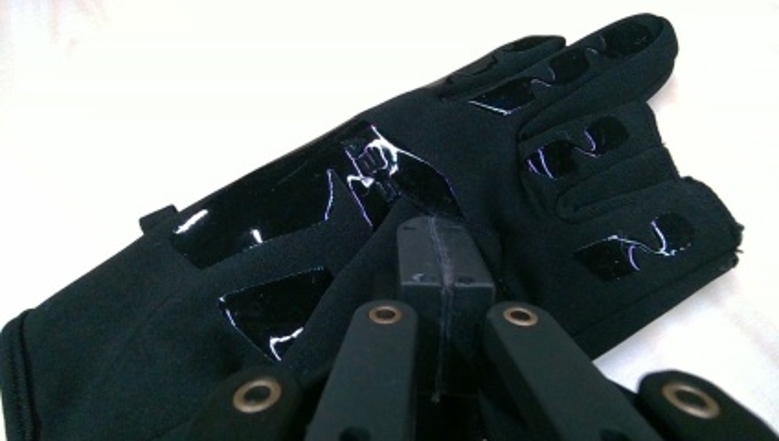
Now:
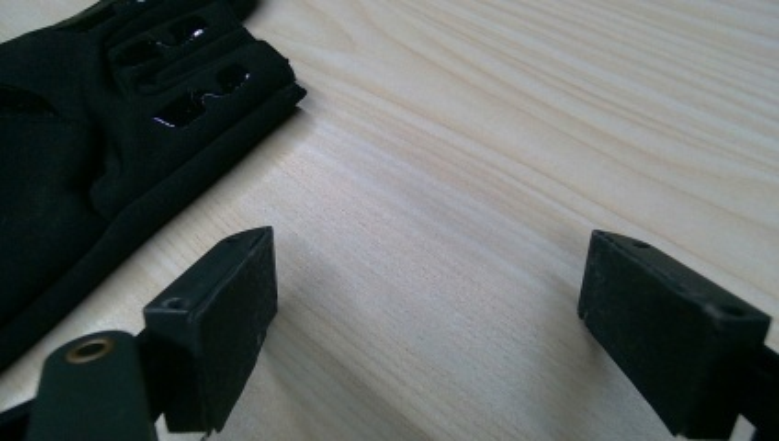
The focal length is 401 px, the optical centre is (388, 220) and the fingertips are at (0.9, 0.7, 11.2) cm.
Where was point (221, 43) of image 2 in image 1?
[642, 163]
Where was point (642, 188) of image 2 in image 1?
out of view
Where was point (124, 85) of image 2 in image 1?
[536, 196]
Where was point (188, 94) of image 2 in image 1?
[617, 239]
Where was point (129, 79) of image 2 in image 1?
[548, 194]
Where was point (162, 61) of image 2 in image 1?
[579, 174]
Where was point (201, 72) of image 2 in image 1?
[629, 208]
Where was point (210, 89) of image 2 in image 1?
[643, 239]
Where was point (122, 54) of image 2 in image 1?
[539, 154]
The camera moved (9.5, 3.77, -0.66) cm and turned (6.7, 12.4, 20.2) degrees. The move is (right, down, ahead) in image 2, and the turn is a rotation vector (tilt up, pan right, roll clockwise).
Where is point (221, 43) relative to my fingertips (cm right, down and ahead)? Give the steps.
In image 1: (642, 163)
Lens distortion: small
With the camera's turn undone = (642, 163) rotated by (-6.7, -12.4, -20.2) degrees = (509, 152)
Disparity in x = 509 - 221 = 288 px
Pixels from centre = 509 - 388 = 121 px
Depth = (focal length * move right - pixels from centre * move ahead) / disparity = (401 * 9.5 - 121 * (-0.66)) / 288 = (3809.5 - (-79.86)) / 288 = 3889.36 / 288 = 13.5 cm
Right of the camera = (x - centre x) * depth / focal length = (221 - 388) * 13.5 / 401 = -5.6 cm
Down from the camera = (y - centre y) * depth / focal length = (43 - 220) * 13.5 / 401 = -6.0 cm
From the fingertips = (right, down, depth) - fingertips = (-5.6, -6.0, 13.5) - (0.9, 0.7, 11.2) = (-6.5, -6.7, 2.3) cm
If I closed now, would that point be between the fingertips? no
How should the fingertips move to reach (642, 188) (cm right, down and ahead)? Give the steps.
In image 1: out of view, so can't triangulate
Depth by eye ≈ 11.9 cm
Right of the camera = (x - centre x) * depth / focal length = (642 - 388) * 11.9 / 401 = 7.5 cm
Down from the camera = (y - centre y) * depth / focal length = (188 - 220) * 11.9 / 401 = -0.9 cm
From the fingertips = (right, down, depth) - fingertips = (7.5, -0.9, 11.9) - (0.9, 0.7, 11.2) = (6.6, -1.6, 0.7) cm
If I closed now, would that point be between the fingertips? no
